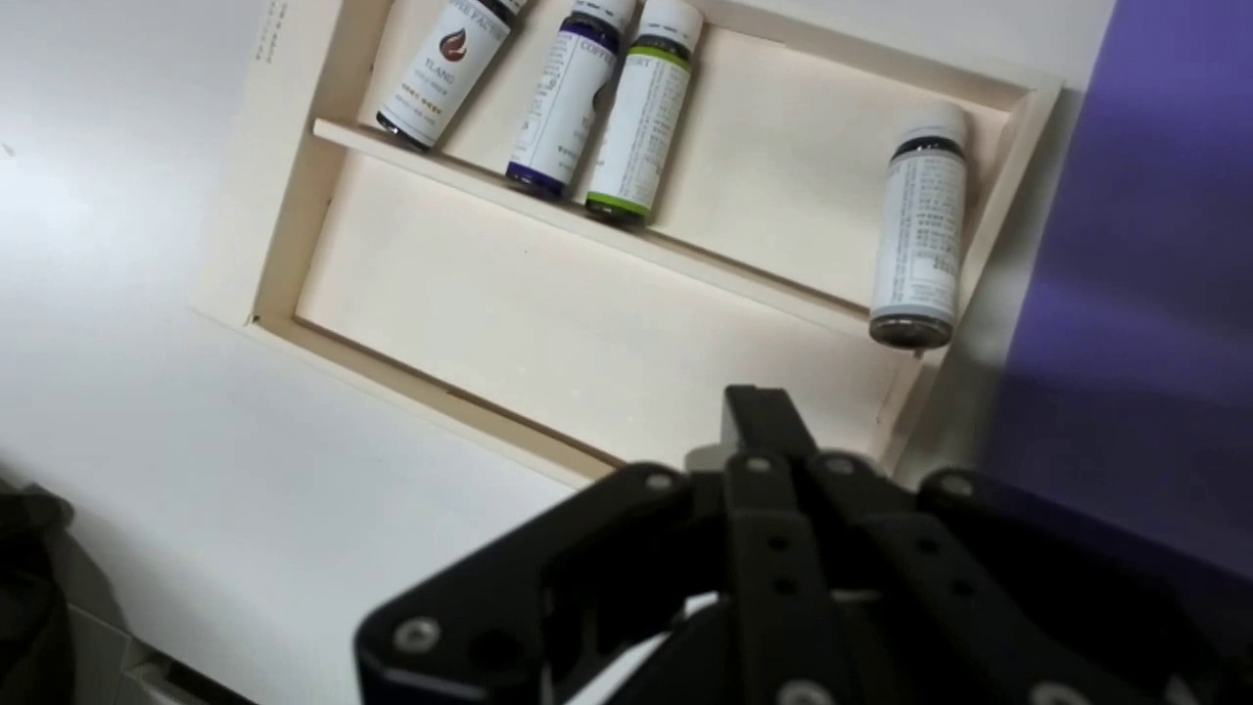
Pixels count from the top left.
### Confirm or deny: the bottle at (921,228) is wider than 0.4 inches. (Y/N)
Y.

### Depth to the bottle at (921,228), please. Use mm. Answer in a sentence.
The distance from the camera to the bottle at (921,228) is 213 millimetres.

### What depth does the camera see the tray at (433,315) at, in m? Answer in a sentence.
Along the camera's viewing axis, the tray at (433,315) is 0.296 metres out.

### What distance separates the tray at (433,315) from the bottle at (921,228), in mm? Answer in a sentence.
A string stretched from the tray at (433,315) to the bottle at (921,228) would measure 189 millimetres.

